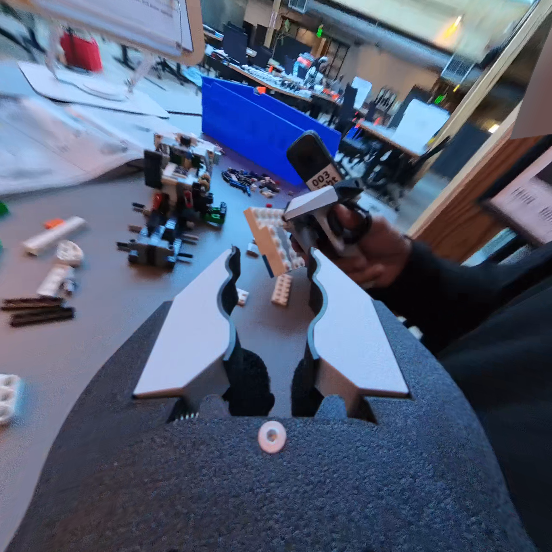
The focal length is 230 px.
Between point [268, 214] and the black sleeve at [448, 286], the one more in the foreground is point [268, 214].
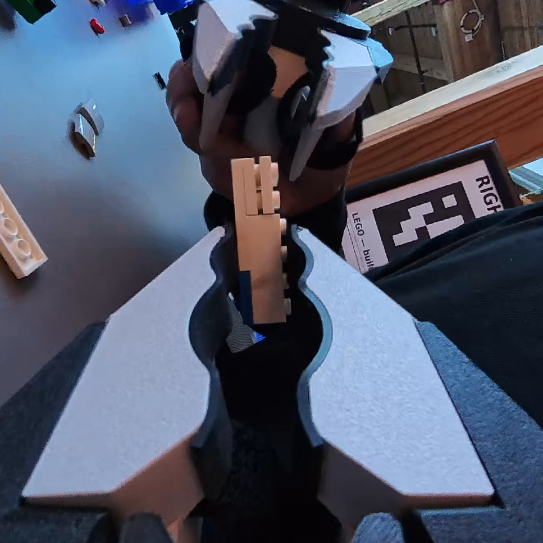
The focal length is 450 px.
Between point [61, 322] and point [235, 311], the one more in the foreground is point [61, 322].
